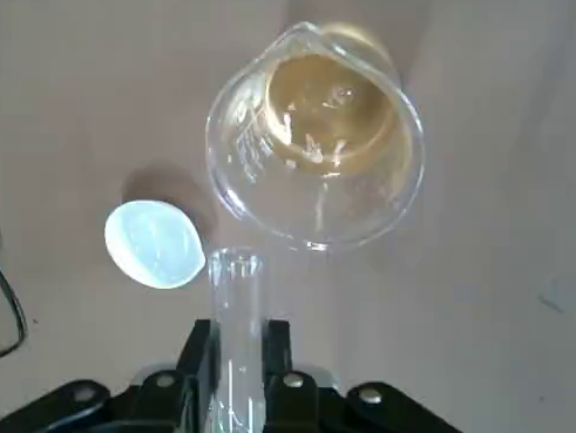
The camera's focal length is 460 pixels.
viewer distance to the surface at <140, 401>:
10.1 centimetres
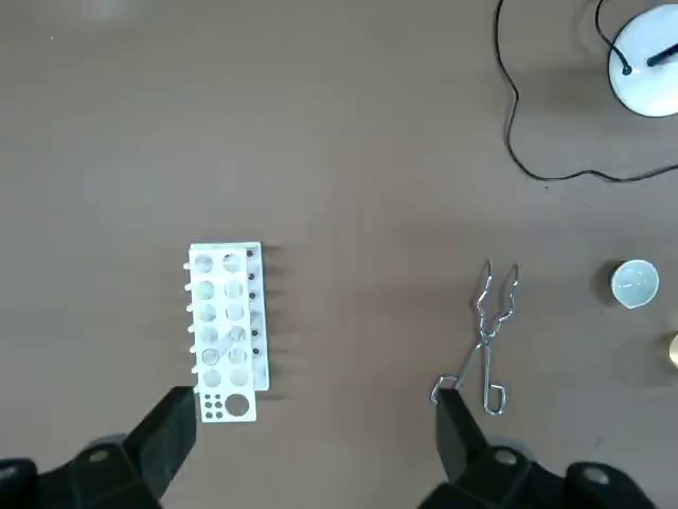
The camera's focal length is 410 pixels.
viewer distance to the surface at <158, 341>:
60.8 centimetres
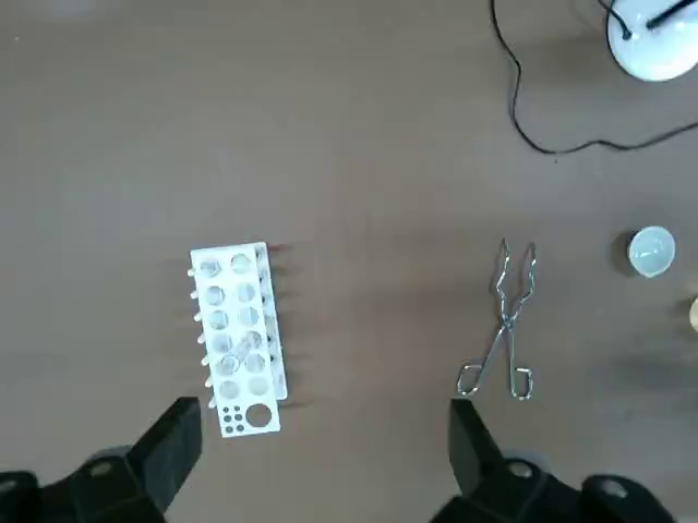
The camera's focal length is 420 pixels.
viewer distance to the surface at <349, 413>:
60.6 centimetres
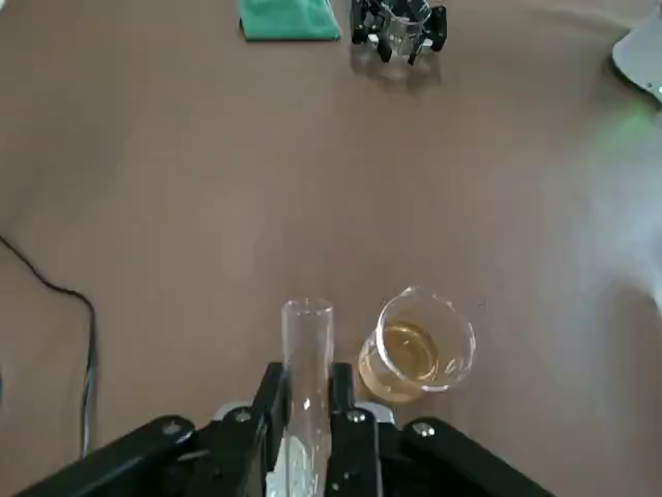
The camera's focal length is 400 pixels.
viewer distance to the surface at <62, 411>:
33.2 centimetres
